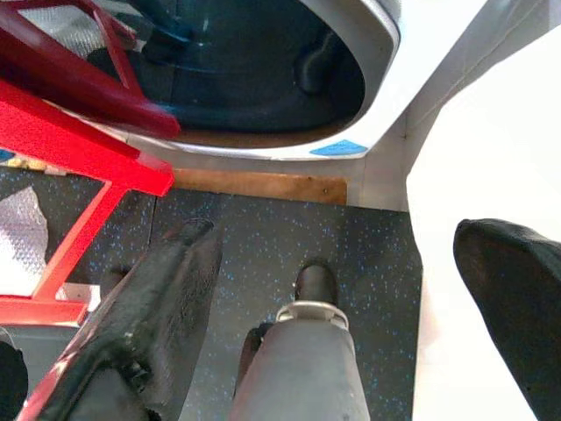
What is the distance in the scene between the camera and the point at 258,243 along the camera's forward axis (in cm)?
62.9

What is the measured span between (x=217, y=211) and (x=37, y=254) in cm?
35.1

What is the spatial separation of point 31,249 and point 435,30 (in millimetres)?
735

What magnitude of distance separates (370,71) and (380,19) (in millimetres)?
70

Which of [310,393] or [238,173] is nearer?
[310,393]

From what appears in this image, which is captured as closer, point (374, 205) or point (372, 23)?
point (372, 23)

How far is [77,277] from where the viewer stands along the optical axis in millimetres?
643

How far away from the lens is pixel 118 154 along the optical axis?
509mm

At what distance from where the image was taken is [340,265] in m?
0.618

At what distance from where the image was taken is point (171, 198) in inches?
25.52

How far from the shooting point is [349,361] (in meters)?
0.208

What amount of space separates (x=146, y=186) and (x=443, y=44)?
49.0cm

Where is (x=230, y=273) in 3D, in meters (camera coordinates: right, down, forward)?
(-0.095, 0.122, 0.627)

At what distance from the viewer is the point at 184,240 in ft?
0.244

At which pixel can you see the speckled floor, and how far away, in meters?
(264, 228), 0.631 meters

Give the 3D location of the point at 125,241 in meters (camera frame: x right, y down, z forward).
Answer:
(-0.291, 0.068, 0.644)

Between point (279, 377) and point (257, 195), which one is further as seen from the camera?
point (257, 195)

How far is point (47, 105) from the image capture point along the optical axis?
0.402 m
